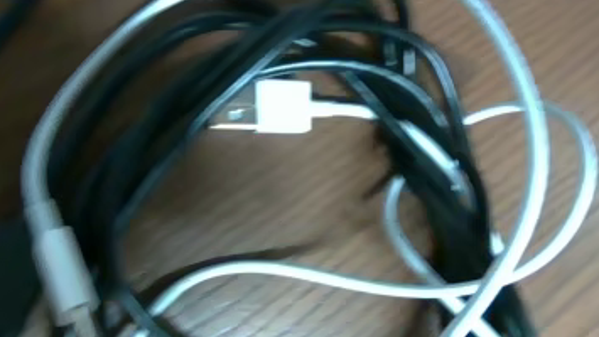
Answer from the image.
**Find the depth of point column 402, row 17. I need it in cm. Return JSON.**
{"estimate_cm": 15.8}

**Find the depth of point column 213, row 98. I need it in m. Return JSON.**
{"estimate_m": 0.128}

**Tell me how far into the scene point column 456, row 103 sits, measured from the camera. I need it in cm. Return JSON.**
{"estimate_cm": 15.9}

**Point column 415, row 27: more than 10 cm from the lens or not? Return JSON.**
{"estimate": true}

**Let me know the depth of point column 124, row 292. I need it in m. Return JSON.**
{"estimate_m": 0.121}

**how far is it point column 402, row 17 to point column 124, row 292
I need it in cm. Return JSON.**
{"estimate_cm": 10.5}

